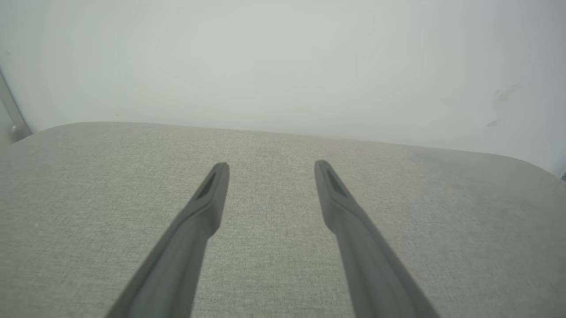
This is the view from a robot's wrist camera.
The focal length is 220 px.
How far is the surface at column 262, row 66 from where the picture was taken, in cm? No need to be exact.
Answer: about 54cm
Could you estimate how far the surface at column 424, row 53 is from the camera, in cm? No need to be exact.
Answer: about 55cm
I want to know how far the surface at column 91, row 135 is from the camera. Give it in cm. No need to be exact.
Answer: about 36cm
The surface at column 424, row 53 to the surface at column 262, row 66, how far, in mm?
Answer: about 418mm
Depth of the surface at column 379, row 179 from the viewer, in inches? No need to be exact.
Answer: about 13in
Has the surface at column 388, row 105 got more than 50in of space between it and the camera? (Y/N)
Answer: N
